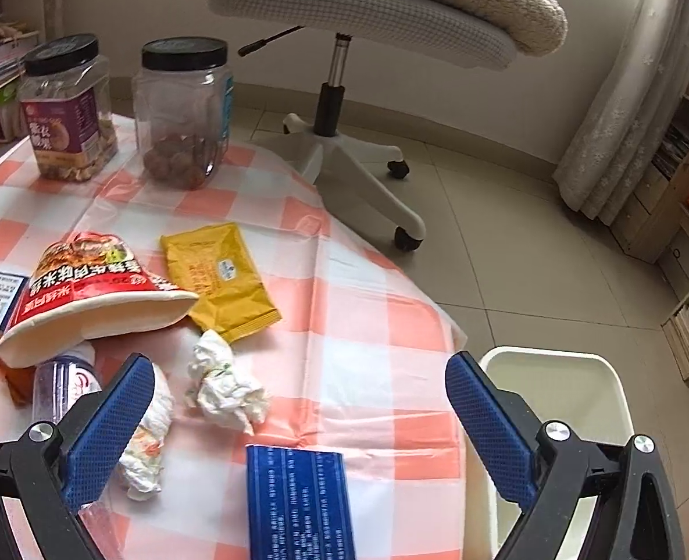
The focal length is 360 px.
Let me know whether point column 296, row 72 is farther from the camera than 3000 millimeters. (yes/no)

no

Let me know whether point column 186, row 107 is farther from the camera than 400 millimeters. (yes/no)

no

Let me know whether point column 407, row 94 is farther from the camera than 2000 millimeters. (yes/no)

no

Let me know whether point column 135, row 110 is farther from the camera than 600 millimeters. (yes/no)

no

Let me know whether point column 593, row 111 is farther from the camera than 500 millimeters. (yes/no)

yes

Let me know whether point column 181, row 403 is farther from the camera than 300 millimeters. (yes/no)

no

